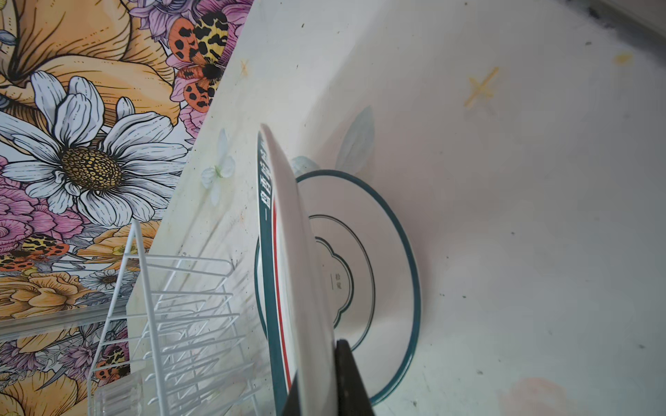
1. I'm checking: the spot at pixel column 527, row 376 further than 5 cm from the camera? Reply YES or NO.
YES
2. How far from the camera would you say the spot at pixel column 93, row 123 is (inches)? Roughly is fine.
The spot at pixel column 93, row 123 has a depth from the camera of 15 in.
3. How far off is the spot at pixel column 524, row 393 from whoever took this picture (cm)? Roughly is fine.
The distance between the lens and the spot at pixel column 524, row 393 is 12 cm.
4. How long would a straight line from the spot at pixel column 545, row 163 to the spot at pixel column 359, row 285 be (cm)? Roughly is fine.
From the spot at pixel column 545, row 163 to the spot at pixel column 359, row 285 it is 13 cm.
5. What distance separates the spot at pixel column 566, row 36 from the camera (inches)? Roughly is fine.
The camera is separated from the spot at pixel column 566, row 36 by 5 in.
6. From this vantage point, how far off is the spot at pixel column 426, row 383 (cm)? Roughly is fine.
Looking through the camera, the spot at pixel column 426, row 383 is about 15 cm away.
